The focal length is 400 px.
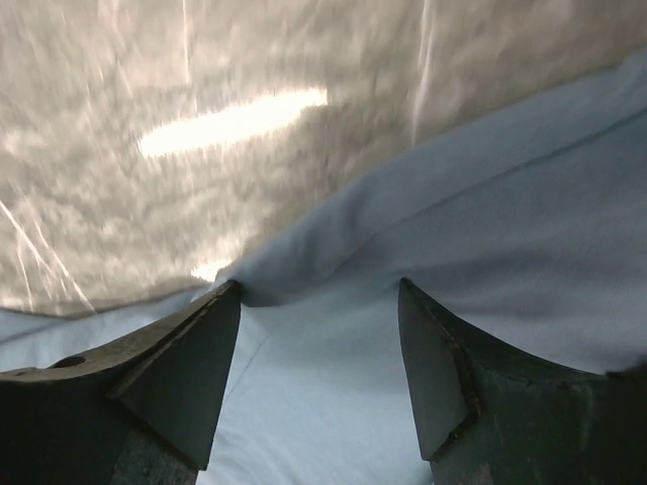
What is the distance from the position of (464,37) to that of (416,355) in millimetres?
92

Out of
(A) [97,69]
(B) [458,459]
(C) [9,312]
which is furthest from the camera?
(C) [9,312]

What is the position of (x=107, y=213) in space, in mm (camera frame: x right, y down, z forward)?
(-91, -11, 161)

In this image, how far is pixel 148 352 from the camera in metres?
0.081

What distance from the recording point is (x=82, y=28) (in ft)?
0.433

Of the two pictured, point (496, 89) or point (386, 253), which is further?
point (386, 253)

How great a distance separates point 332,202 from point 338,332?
5.5cm

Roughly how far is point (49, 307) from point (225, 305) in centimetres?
11.8

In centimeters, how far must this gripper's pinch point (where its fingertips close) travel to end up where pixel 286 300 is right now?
1.4

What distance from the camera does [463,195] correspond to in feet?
0.424

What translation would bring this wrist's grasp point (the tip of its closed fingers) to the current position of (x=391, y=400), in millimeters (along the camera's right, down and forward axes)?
(31, 51, 23)

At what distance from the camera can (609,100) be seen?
11.2cm

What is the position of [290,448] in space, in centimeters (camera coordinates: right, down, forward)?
(-2.0, 10.2, 19.3)

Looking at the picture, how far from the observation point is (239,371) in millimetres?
179

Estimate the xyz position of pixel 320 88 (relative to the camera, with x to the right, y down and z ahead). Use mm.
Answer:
(-3, -49, 126)

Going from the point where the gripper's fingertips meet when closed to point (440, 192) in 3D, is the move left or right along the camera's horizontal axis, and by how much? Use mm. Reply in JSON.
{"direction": "right", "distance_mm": 41}

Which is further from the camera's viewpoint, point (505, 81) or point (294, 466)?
point (294, 466)

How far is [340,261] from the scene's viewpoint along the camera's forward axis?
145 millimetres

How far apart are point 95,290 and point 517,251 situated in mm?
177

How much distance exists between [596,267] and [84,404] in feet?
0.473

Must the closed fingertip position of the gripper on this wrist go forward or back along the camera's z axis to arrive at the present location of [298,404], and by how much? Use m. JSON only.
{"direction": "forward", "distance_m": 0.034}

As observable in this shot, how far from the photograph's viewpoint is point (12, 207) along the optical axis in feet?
0.551

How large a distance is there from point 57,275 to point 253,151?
0.116 meters

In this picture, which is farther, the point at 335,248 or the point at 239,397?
the point at 239,397

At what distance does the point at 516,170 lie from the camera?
12.3 centimetres

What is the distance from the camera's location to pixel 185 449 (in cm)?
9.4

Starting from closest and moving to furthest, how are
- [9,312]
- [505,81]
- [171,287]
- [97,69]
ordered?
[505,81], [97,69], [171,287], [9,312]
